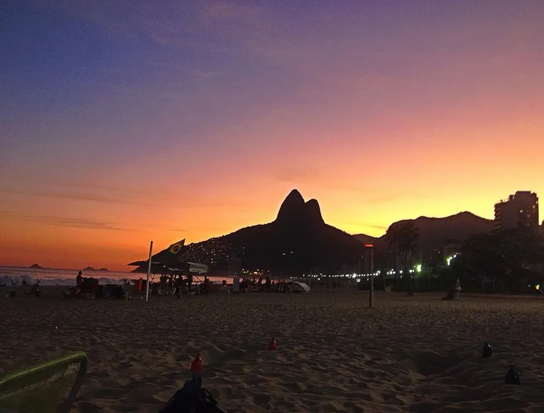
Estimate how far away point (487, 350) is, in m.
7.484
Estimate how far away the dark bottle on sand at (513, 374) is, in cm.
568.9
